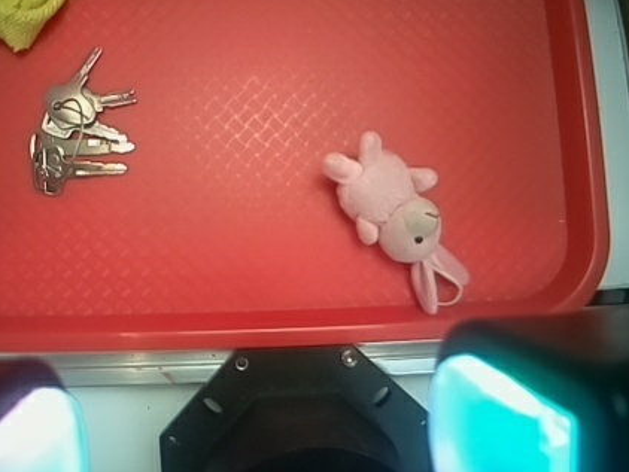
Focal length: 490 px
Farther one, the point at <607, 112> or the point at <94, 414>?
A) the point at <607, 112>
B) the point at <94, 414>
A
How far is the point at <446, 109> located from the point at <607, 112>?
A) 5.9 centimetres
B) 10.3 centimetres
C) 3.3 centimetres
B
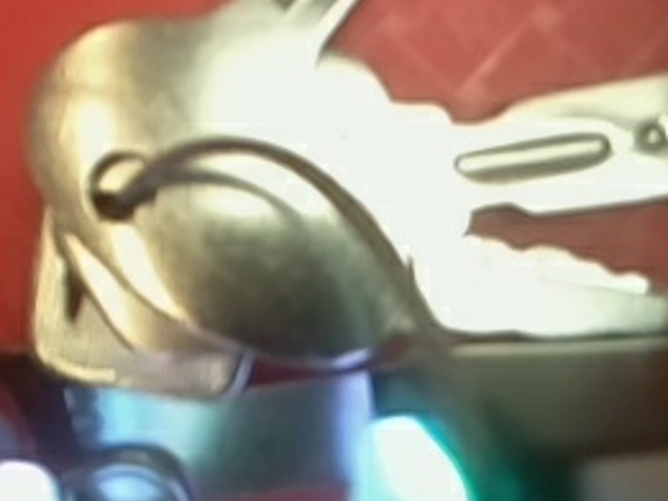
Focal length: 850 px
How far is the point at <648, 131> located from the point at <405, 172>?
1.9 centimetres.
